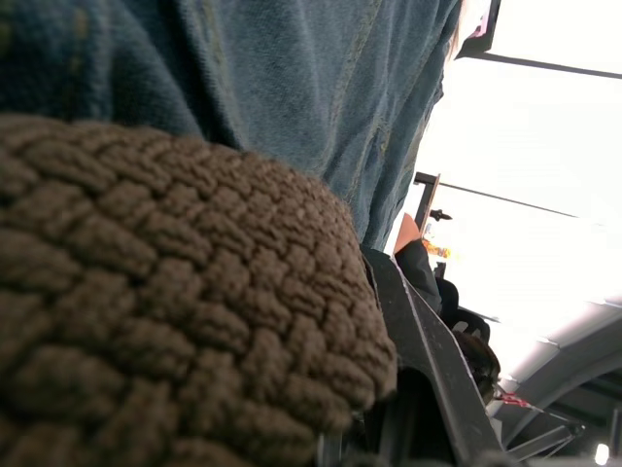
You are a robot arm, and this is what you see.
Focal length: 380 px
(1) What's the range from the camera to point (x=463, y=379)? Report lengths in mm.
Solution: 64 millimetres.
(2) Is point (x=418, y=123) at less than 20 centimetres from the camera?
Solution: No
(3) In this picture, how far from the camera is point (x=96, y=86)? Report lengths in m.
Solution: Somewhere near 0.06 metres.
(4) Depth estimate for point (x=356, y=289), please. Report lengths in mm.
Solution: The depth is 62 millimetres.
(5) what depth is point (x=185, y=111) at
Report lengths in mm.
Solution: 73 millimetres from the camera.
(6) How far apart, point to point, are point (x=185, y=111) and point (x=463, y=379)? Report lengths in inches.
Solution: Approximately 3 inches.
